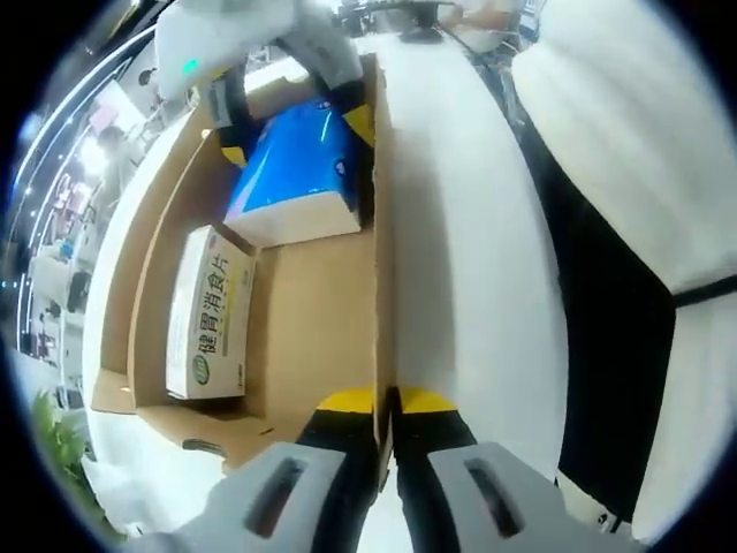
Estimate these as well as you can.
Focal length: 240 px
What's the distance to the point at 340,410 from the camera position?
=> The point at 340,410 appears at a camera distance of 0.081 meters.
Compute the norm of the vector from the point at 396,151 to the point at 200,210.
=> The actual distance between the point at 396,151 and the point at 200,210 is close to 0.181 meters.
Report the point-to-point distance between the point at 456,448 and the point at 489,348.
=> The distance of the point at 456,448 from the point at 489,348 is about 0.099 meters.
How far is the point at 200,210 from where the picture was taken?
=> The picture puts the point at 200,210 at a depth of 0.147 meters.
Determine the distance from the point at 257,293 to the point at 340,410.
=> In the real scene, the point at 257,293 and the point at 340,410 are separated by 0.138 meters, point to point.
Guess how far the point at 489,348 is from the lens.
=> The point at 489,348 has a depth from the camera of 0.144 meters.
